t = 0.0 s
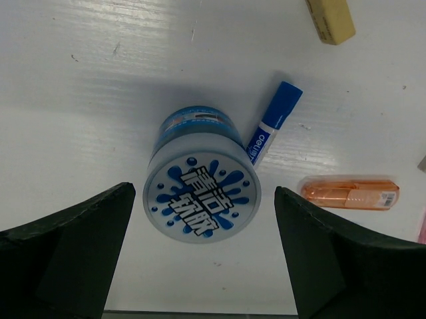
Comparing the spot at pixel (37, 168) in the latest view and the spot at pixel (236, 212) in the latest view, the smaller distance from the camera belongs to the spot at pixel (236, 212) in the latest view.
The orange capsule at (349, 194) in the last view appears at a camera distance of twenty-two centimetres.
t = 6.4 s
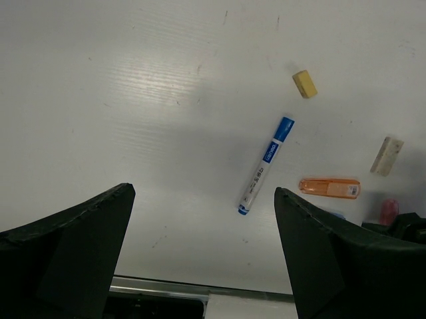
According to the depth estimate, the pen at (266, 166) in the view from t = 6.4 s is thirty-five centimetres from the camera.
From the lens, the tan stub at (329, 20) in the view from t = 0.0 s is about fifteen centimetres away.
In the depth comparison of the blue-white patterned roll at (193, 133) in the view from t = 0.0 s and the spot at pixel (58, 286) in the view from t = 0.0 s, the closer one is the spot at pixel (58, 286) in the view from t = 0.0 s.
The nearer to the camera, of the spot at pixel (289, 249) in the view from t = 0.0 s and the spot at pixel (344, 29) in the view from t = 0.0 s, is the spot at pixel (289, 249) in the view from t = 0.0 s.
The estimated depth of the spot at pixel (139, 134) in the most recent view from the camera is thirty-four centimetres.
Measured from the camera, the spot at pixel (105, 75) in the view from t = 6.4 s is thirty-two centimetres away.
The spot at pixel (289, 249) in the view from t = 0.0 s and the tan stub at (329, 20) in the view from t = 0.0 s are thirteen centimetres apart.
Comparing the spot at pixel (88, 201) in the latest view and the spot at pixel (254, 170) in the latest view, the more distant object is the spot at pixel (254, 170) in the latest view.
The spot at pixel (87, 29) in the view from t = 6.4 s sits thirty-one centimetres from the camera.
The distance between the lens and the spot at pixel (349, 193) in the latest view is thirty-six centimetres.
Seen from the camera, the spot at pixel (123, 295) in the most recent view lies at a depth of thirty-nine centimetres.
